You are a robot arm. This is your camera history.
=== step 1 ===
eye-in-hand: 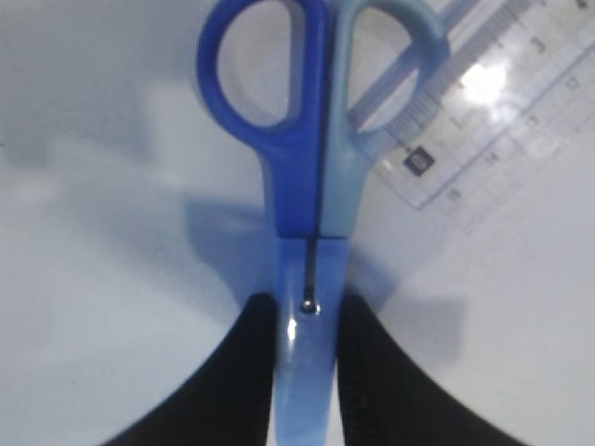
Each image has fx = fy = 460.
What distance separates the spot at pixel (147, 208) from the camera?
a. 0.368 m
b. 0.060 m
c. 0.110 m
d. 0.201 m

c

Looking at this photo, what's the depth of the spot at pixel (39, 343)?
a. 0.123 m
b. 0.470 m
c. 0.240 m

a

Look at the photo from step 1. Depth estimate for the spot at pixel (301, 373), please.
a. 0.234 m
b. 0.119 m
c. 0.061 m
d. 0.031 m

b

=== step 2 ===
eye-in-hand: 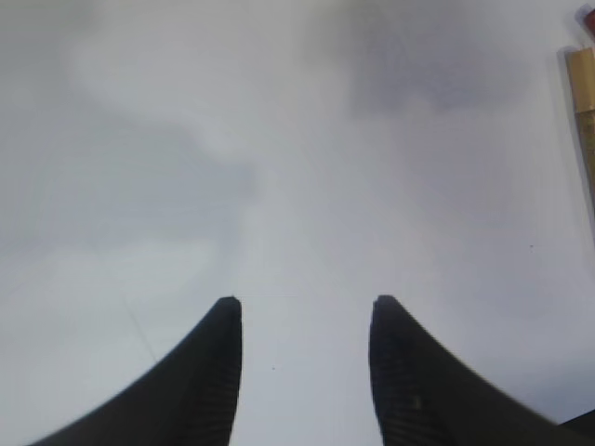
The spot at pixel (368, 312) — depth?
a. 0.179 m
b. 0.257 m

b

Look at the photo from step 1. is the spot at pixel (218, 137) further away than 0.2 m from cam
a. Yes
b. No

b

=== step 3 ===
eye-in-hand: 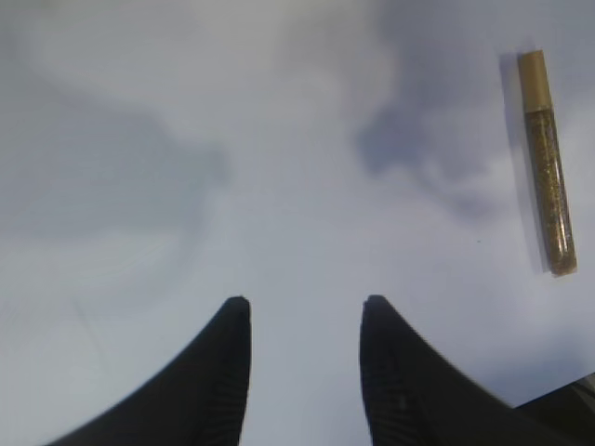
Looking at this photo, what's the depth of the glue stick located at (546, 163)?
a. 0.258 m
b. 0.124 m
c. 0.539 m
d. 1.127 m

a

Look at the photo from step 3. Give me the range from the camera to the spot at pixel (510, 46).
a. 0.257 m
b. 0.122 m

a

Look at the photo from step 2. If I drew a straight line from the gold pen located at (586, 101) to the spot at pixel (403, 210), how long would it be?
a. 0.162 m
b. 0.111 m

b

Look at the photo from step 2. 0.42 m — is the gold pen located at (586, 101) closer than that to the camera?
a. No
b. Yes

b

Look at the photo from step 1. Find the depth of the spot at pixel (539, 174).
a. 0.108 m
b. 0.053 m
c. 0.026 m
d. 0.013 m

a

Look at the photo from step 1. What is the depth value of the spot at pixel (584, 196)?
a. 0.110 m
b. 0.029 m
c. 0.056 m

a

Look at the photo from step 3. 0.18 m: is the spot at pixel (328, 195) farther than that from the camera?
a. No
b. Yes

b

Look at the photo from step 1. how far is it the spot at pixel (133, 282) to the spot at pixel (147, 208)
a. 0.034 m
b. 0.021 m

b

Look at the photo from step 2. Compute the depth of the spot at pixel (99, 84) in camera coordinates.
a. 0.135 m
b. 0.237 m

b

